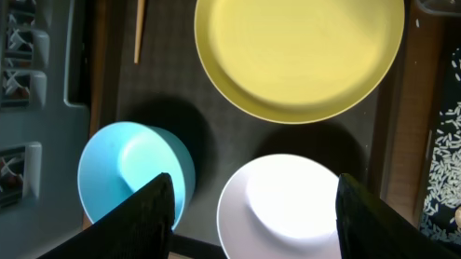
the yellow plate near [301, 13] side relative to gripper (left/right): right
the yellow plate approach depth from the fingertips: 0.214 metres
